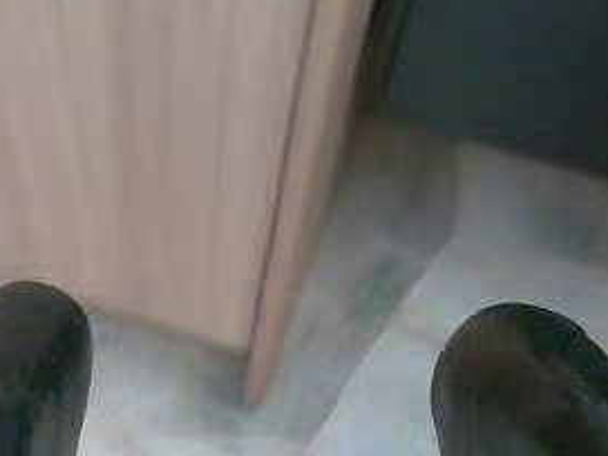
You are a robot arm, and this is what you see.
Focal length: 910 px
the surface at 39,155 distance to camera: 592 mm
depth at the surface at 285,399: 815 mm
closer one (the surface at 568,298, the surface at 21,188): the surface at 21,188
